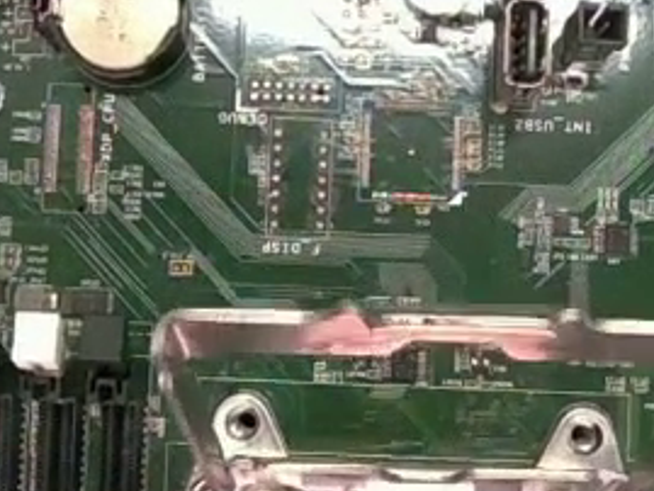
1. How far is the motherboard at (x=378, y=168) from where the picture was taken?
About 6.4 inches.
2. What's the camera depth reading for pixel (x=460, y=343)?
About 6.3 inches.
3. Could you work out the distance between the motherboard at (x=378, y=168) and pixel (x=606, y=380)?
About 2.0 inches.
